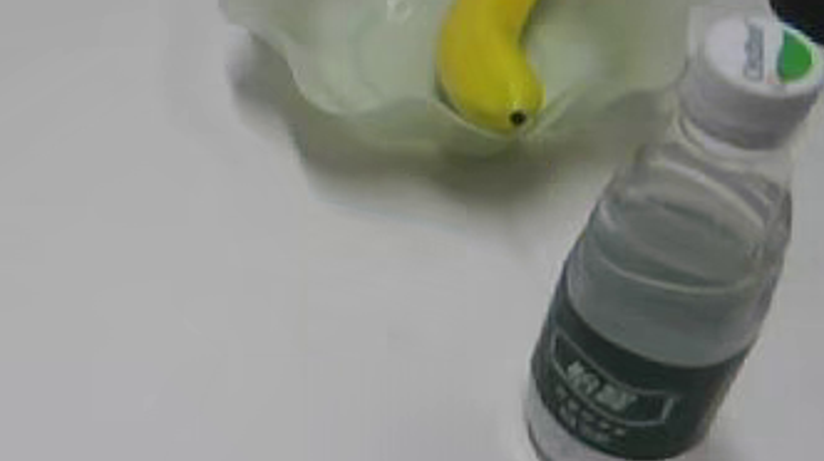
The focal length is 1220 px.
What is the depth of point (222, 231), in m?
0.49
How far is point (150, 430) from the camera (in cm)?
42.3
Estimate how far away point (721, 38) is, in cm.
31.1
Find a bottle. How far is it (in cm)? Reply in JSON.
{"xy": [673, 266], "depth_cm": 33.7}
